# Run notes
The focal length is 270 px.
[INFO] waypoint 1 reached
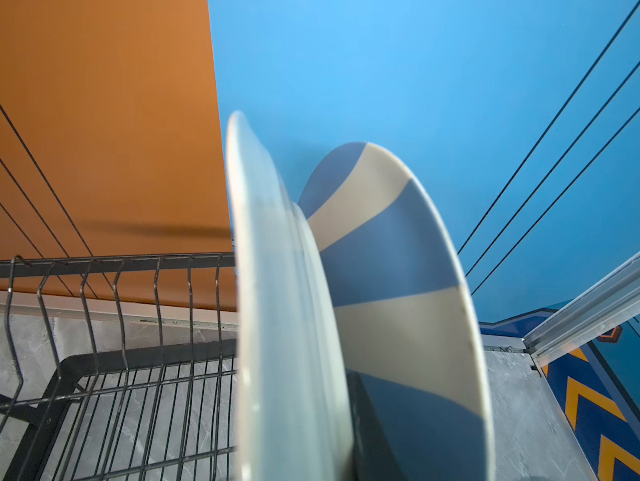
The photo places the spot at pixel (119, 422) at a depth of 34.8 cm.
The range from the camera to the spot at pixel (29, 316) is 41.5 cm.
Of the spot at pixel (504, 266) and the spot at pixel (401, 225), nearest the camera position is the spot at pixel (401, 225).
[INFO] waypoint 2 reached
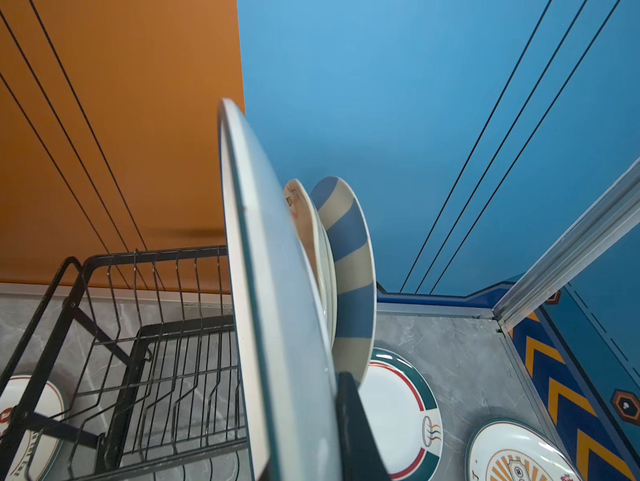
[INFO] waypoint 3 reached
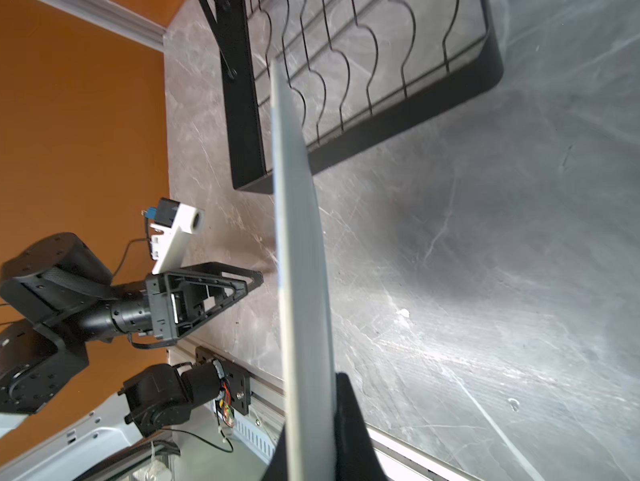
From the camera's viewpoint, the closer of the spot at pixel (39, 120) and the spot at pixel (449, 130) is the spot at pixel (449, 130).
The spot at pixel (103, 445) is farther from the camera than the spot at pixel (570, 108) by 20.9 cm.
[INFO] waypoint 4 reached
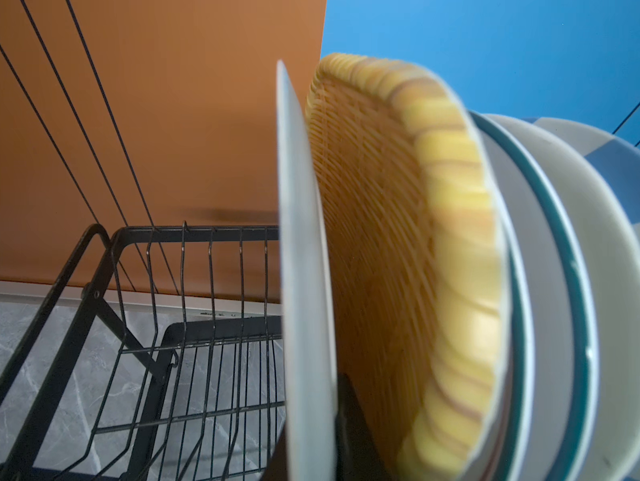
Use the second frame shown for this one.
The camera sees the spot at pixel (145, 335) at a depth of 45.6 cm.
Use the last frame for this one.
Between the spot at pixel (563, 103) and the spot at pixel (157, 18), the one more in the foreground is the spot at pixel (157, 18).
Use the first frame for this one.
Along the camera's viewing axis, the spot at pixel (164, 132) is 27.0 cm out.
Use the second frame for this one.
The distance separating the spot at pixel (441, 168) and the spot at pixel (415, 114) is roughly 9.6 cm.
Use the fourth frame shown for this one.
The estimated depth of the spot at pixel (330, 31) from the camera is 22.5 cm.
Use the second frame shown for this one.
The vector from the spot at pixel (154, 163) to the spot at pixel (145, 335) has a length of 26.4 cm.
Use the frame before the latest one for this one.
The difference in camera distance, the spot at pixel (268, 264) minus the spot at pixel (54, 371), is 13.4 cm.
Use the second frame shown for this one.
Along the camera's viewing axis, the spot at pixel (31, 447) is 39.3 cm out.
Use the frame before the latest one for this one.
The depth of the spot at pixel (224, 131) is 49.6 cm.
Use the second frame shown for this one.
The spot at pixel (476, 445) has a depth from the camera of 43.9 cm.
